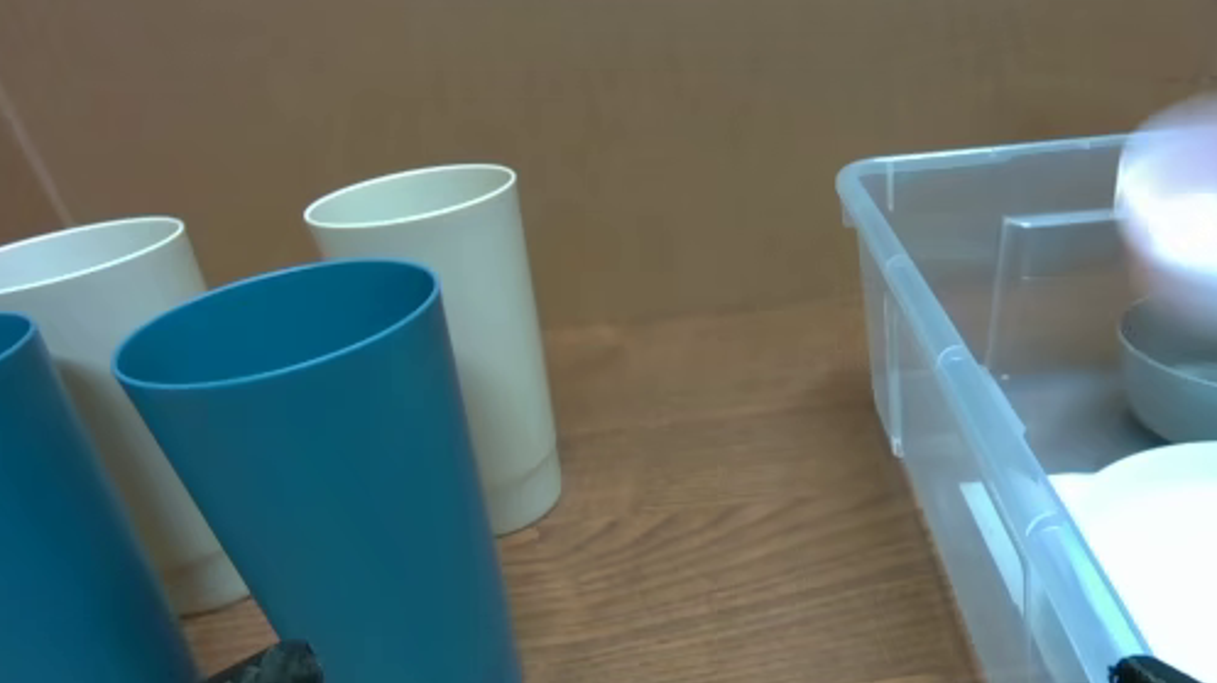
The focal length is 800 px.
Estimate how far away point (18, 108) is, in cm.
51.4
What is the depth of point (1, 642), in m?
0.233
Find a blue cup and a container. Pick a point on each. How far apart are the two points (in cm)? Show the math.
Blue cup: at (285, 375), depth ~ 19.9 cm
Container: at (992, 253), depth ~ 44.4 cm
Gap in the image plane ~ 27.2 cm
Depth gap = 44.4 - 19.9 = 24.5 cm
Distance = sqrt(gap in the image plane**2 + depth gap**2) = sqrt(27.2**2 + 24.5**2) = 36.6 cm
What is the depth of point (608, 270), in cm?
60.0
